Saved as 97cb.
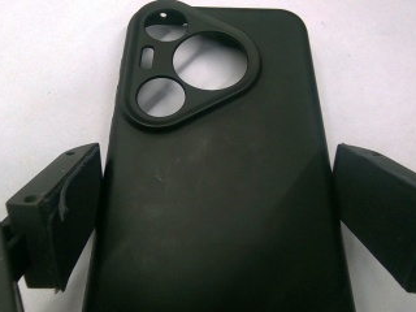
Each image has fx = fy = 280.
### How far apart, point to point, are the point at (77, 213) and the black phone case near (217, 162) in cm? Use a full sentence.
Between the point at (77, 213) and the black phone case near (217, 162), the distance is 4.3 cm.

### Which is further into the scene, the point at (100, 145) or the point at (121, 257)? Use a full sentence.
Of the point at (100, 145) and the point at (121, 257), the one with the larger depth is the point at (100, 145).

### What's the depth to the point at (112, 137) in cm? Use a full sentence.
From the look of it, the point at (112, 137) is 9.1 cm from the camera.

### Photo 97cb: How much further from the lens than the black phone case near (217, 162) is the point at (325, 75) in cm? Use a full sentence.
The point at (325, 75) is more remote from the camera than the black phone case near (217, 162) by 3.8 cm.

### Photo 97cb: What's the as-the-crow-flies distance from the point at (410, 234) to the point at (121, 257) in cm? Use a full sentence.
A string stretched from the point at (410, 234) to the point at (121, 257) would measure 7.0 cm.

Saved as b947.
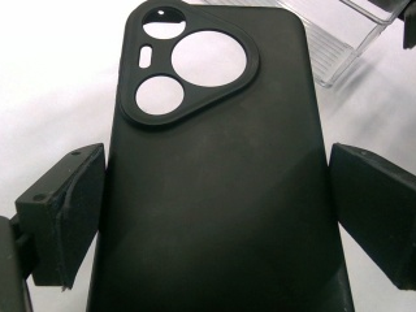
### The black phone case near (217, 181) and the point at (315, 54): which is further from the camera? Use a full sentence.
Between the black phone case near (217, 181) and the point at (315, 54), the greater distance from the camera belongs to the point at (315, 54).

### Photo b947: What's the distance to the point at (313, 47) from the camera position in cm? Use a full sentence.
In camera coordinates, the point at (313, 47) has a depth of 31.9 cm.

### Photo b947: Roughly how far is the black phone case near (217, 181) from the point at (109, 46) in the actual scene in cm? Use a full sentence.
The point at (109, 46) lies at a distance from the black phone case near (217, 181) of about 20.3 cm.

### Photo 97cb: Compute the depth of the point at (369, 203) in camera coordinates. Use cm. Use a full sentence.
In camera coordinates, the point at (369, 203) has a depth of 7.7 cm.

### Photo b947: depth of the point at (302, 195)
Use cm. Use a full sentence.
The range from the camera to the point at (302, 195) is 8.7 cm.

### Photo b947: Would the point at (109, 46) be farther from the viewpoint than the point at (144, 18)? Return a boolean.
true

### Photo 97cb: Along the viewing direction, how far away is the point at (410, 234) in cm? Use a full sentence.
The z-distance from the camera to the point at (410, 234) is 6.6 cm.

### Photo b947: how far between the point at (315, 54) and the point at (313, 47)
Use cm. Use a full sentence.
The Euclidean distance from the point at (315, 54) to the point at (313, 47) measures 1.1 cm.

